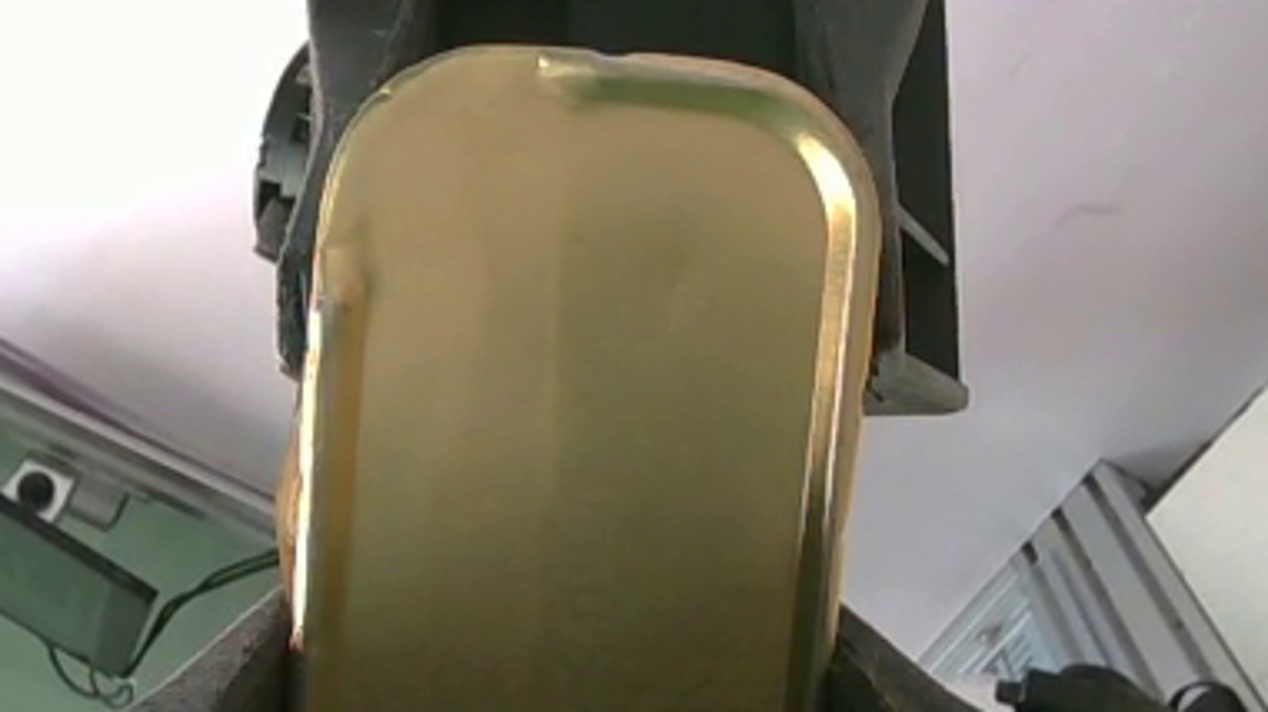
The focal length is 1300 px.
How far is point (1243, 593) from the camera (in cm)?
66.4
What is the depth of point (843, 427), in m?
0.118
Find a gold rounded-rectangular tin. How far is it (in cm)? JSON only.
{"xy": [570, 474], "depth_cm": 11.9}
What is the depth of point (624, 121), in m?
0.116
